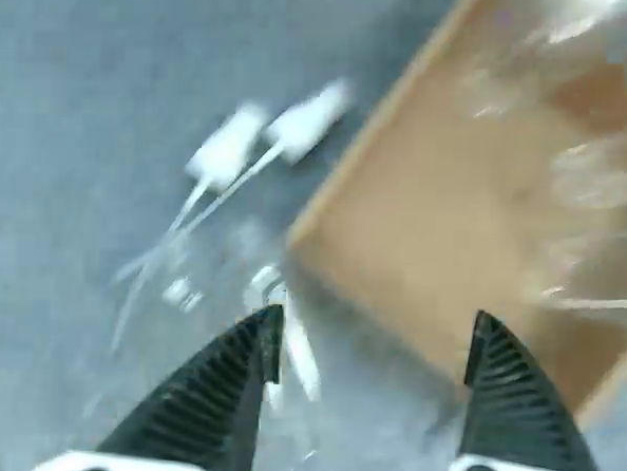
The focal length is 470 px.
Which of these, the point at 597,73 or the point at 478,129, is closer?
the point at 597,73

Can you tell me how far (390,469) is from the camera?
0.244 m

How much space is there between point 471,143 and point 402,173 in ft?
0.127

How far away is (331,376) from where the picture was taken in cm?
24.4

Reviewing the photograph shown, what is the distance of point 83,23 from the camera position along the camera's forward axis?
0.816 ft

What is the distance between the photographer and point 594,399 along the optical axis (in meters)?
0.205

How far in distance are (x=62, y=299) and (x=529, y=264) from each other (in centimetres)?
23.8

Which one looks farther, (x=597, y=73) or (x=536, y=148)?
(x=536, y=148)

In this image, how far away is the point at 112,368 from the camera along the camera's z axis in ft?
0.809

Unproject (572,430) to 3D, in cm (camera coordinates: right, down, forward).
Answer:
(4.8, 3.6, 8.6)

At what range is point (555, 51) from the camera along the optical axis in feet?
0.727

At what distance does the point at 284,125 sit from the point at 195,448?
0.173 metres

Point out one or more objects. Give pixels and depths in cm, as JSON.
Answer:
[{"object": "box", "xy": [436, 242], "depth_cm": 24.1}]

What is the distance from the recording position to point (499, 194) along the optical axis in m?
0.241

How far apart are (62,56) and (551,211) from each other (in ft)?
0.860

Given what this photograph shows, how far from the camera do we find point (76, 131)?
9.75 inches

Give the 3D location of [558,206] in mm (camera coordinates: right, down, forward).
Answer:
(125, -15, 239)
